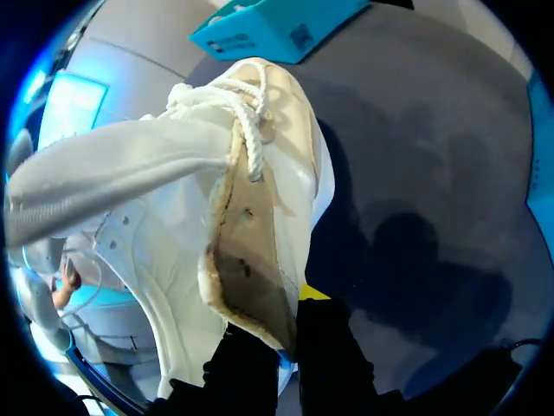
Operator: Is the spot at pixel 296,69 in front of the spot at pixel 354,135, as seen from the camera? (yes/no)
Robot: no
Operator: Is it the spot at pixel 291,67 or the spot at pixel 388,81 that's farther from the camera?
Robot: the spot at pixel 291,67
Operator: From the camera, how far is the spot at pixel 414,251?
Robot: about 149 millimeters
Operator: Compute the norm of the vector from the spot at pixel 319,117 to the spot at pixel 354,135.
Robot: about 55 millimeters
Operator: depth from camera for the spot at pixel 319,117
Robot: about 213 millimeters
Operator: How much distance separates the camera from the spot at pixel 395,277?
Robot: about 156 millimeters
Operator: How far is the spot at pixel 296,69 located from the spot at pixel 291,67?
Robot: about 18 millimeters
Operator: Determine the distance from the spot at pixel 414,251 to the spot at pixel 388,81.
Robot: about 214 millimeters
